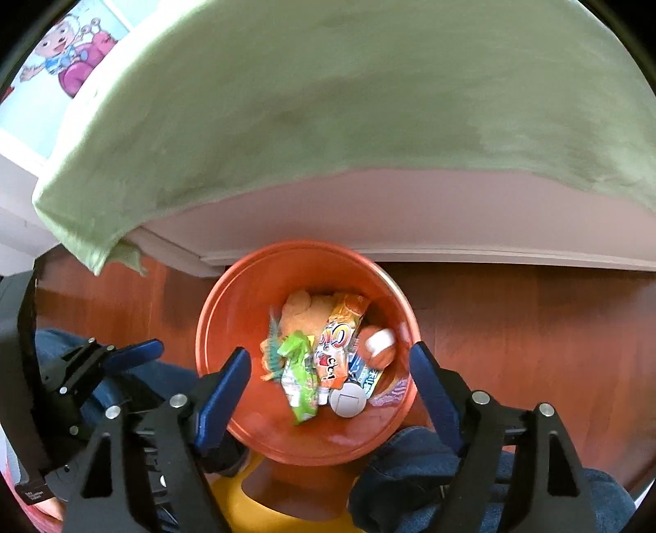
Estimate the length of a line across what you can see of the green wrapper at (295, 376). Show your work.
Physical size ~ 5.0 cm
Edges: (280, 379), (317, 374)
Size in the image = sqrt((317 - 280)**2 + (379 - 374)**2) = 37 px
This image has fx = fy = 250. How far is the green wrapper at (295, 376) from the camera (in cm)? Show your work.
Depth = focal length * physical size / size in the image = 250 * 5.0 / 37 = 33.8 cm
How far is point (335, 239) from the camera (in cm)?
36.2
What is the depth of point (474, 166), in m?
0.15
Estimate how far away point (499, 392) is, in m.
0.39
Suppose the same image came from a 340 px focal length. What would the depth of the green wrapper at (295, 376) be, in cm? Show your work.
Depth = focal length * physical size / size in the image = 340 * 5.0 / 37 = 45.9 cm
